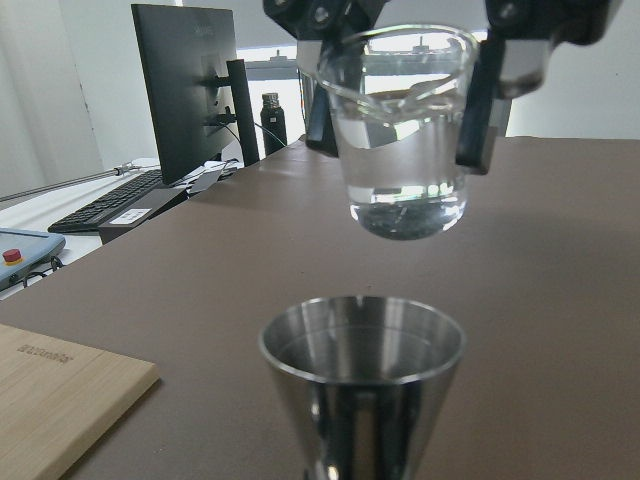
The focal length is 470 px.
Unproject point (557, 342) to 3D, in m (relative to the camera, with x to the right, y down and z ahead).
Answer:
(0.226, 0.095, 0.442)

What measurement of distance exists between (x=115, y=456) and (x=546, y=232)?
1.947 ft

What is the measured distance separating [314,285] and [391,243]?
0.498ft

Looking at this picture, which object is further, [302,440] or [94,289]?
[94,289]

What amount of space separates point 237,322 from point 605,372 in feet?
1.171

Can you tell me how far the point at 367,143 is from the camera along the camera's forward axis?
0.600 feet

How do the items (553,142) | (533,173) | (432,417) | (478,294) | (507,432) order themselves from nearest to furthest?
(432,417), (507,432), (478,294), (533,173), (553,142)

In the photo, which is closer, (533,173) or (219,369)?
(219,369)

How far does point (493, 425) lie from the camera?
0.360 metres

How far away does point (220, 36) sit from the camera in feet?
3.708

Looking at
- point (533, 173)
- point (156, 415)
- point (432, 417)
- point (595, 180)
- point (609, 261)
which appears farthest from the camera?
point (533, 173)

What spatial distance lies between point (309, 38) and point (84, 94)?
2.265m

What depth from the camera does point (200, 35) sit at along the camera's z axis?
1.017 meters

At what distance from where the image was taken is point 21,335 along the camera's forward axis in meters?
0.487

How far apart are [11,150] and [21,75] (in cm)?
35.7

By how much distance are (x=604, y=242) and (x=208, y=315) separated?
522 millimetres

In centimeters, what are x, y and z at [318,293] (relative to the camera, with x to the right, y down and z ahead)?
(-0.2, 6.1, 55.5)

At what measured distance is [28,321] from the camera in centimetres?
54.5

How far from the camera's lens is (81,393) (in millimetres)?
402

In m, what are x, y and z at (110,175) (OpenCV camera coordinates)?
(-0.651, -0.209, 1.441)

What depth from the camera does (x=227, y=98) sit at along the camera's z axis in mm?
1176

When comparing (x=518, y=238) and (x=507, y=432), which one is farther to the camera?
(x=518, y=238)

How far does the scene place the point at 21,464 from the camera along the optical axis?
336 millimetres
